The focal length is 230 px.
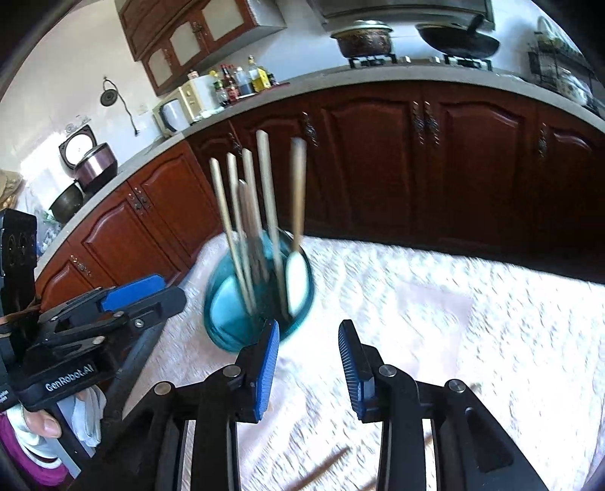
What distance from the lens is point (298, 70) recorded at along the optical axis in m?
1.059

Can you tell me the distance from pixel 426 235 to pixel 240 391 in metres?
1.052

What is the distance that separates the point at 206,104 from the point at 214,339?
1517 mm

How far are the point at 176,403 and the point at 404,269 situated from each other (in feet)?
0.900

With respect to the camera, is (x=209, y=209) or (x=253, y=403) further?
(x=209, y=209)

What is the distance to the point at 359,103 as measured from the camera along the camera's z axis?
0.644 m

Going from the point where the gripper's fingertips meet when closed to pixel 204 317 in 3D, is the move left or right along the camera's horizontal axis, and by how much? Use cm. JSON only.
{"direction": "left", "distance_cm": 10.4}

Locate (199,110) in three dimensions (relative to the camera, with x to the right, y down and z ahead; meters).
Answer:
(-0.660, -0.988, 1.105)

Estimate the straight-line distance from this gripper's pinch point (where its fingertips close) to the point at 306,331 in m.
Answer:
0.190

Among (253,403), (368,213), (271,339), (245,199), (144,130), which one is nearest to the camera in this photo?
(253,403)

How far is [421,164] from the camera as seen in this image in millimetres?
718

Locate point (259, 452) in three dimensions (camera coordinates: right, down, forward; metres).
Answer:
(-0.054, 0.217, 0.209)

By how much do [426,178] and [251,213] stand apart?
0.777 meters

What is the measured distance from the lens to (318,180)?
0.984m

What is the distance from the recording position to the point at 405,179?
0.798 m

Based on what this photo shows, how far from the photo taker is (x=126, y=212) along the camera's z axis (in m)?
0.883

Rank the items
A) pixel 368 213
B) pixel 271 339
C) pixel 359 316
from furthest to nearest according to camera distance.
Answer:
pixel 368 213
pixel 359 316
pixel 271 339

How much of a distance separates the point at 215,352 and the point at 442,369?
12.23 inches

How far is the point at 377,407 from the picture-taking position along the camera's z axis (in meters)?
0.065

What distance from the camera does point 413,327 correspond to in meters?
0.256

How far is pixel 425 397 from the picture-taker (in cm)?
6.4

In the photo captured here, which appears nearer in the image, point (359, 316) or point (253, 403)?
point (253, 403)

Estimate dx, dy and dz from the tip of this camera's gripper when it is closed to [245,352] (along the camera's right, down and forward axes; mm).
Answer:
(-26, -1, -37)

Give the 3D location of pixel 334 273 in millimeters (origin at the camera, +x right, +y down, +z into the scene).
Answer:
(40, 8, 320)

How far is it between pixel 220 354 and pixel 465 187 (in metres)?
0.923

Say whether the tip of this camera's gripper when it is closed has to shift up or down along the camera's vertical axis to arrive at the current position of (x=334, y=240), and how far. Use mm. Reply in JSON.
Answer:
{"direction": "up", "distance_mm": 76}

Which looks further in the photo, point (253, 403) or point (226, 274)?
point (226, 274)
